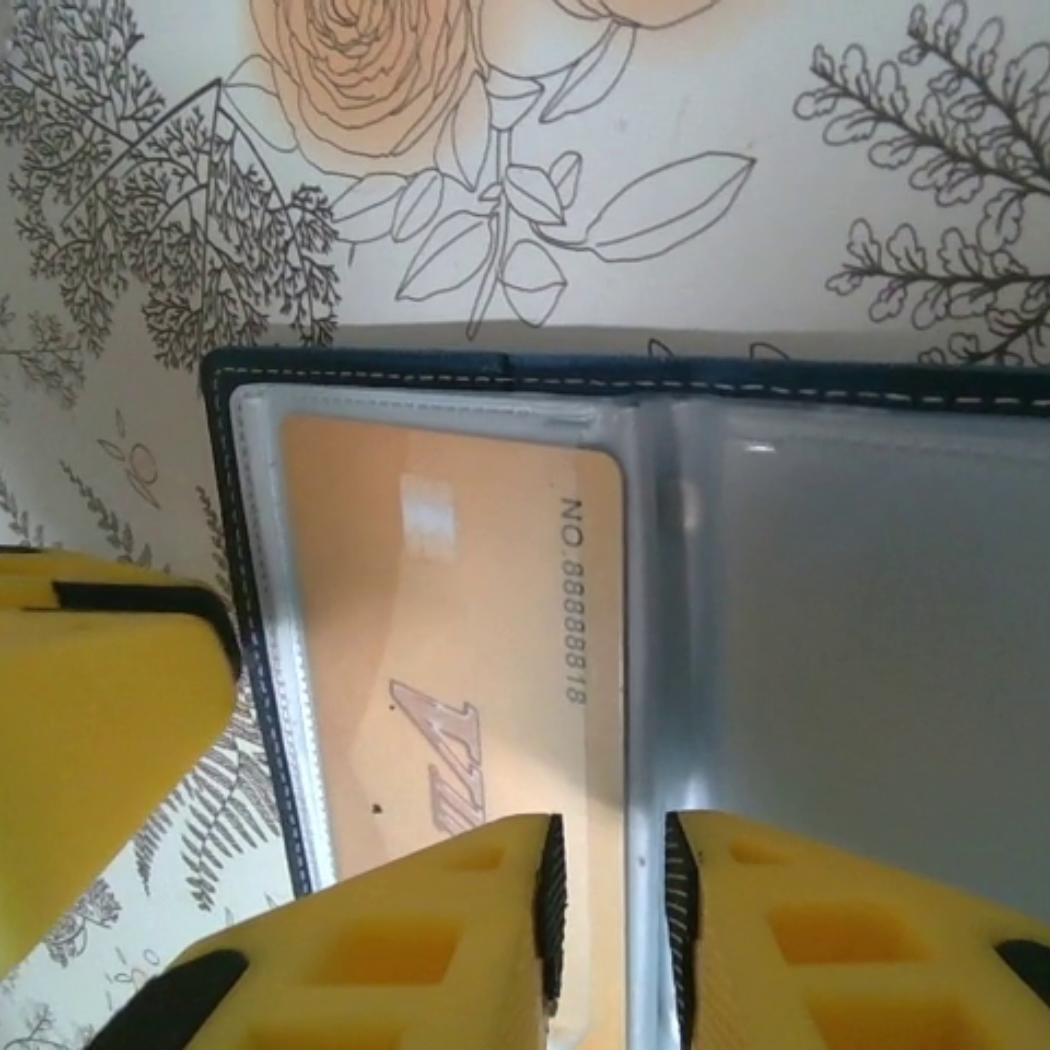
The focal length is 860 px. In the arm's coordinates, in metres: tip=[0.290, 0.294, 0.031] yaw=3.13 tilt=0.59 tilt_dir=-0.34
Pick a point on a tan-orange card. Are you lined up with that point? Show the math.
Tan-orange card: at (460, 558)
Where the gripper would land: (659, 806)
Gap right in the image ≈ -0.027 m
Gap up in the image ≈ 0.027 m
Image right, in the arm's axes = (cos(yaw), sin(yaw)) = (cos(3.13), sin(3.13)) = (-1.000, 0.012)
Image up, in the arm's axes = (-sin(yaw), cos(yaw)) = (-0.012, -1.000)
Move = gap right × image right + gap up × image up = -0.027 × (-1.000, 0.012) + 0.027 × (-0.012, -1.000) = (0.027, -0.027) m
New position = tip + move = (0.290, 0.294) + (0.027, -0.027) = (0.317, 0.267) m
Distance to move = √(0.027² + (-0.027)²) = 0.038 m
Lined up (within 0.02 m)? 0.038 ≥ 0.02, so no
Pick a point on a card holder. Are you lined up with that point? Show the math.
Card holder: at (952, 624)
Where the gripper would land: (659, 806)
Gap right in the image ≈ 0.030 m
Gap up in the image ≈ 0.027 m
Image right, in the arm's axes = (cos(yaw), sin(yaw)) = (cos(3.13), sin(3.13)) = (-1.000, 0.012)
Image up, in the arm's axes = (-sin(yaw), cos(yaw)) = (-0.012, -1.000)
Move = gap right × image right + gap up × image up = 0.030 × (-1.000, 0.012) + 0.027 × (-0.012, -1.000) = (-0.030, -0.027) m
New position = tip + move = (0.290, 0.294) + (-0.030, -0.027) = (0.260, 0.267) m
Distance to move = √((-0.030)² + (-0.027)²) = 0.040 m
Lined up (within 0.02 m)? 0.040 ≥ 0.02, so no
